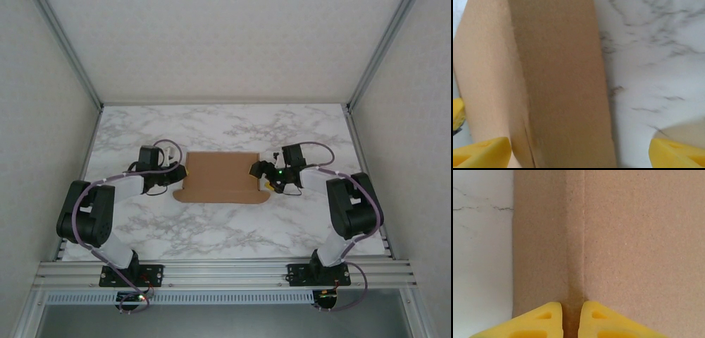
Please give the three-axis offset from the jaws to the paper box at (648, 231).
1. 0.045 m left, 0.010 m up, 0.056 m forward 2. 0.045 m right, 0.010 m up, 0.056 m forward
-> 2. 0.045 m right, 0.010 m up, 0.056 m forward
